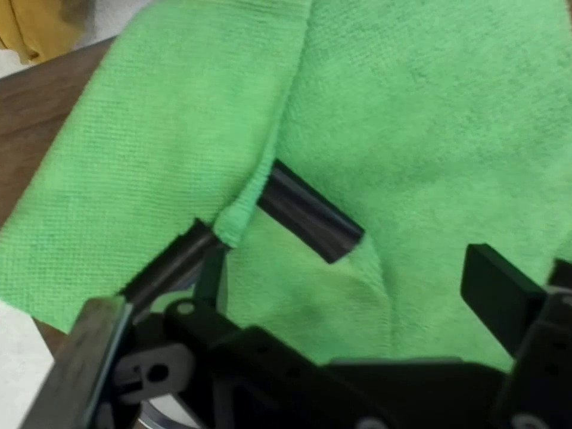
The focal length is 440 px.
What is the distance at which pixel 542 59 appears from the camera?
6.59 inches

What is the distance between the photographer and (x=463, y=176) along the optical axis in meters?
0.180

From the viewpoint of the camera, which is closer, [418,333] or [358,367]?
[358,367]

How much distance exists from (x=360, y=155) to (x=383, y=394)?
0.354ft

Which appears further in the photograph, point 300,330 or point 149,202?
point 300,330

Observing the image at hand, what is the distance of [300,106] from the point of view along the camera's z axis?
0.564 feet

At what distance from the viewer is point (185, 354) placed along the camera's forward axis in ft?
0.350

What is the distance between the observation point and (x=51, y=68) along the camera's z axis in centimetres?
17.0

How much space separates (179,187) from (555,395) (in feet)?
0.446

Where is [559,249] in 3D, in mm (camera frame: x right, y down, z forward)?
(120, 16, 195)

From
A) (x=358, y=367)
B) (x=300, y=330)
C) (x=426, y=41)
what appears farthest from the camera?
(x=300, y=330)

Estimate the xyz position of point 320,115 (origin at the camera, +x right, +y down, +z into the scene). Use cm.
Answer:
(1.4, -3.9, 17.2)

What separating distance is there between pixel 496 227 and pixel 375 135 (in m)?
0.065

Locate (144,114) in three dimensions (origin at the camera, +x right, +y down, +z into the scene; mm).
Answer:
(-54, -38, 165)

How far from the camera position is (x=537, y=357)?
0.089 m

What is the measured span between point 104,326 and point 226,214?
76 mm

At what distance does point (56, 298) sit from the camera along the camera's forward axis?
170 mm

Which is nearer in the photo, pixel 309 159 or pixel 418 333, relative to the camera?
pixel 309 159

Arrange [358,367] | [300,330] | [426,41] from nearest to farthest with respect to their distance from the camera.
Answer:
[358,367], [426,41], [300,330]

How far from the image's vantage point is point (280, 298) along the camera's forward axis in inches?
7.53

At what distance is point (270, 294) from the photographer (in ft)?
0.623

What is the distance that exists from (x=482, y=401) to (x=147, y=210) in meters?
0.134

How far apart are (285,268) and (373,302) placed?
4.2cm
